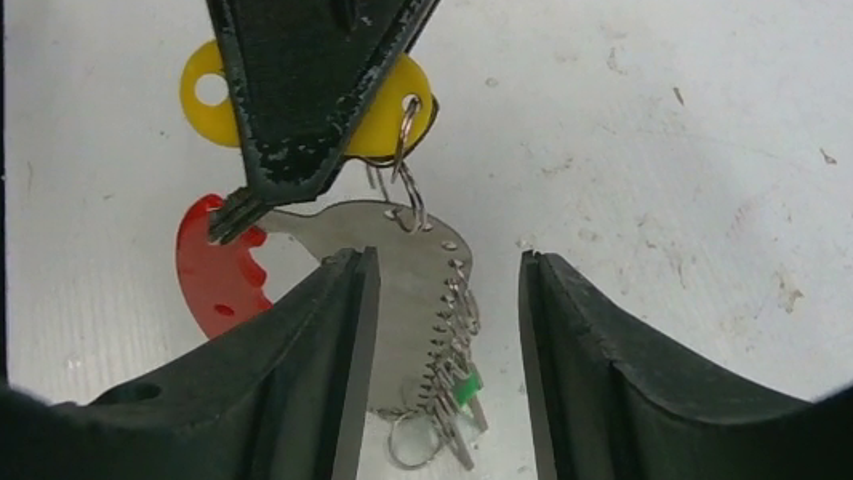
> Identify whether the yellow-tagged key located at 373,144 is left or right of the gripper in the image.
Pretty sure it's left.
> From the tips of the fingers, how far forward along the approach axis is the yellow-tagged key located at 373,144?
Around 1.1 cm to go.
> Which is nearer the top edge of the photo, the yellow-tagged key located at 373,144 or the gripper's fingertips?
The yellow-tagged key located at 373,144 is closer to the top edge than the gripper's fingertips.
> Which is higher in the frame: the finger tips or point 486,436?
In the frame, the finger tips appear higher than point 486,436.
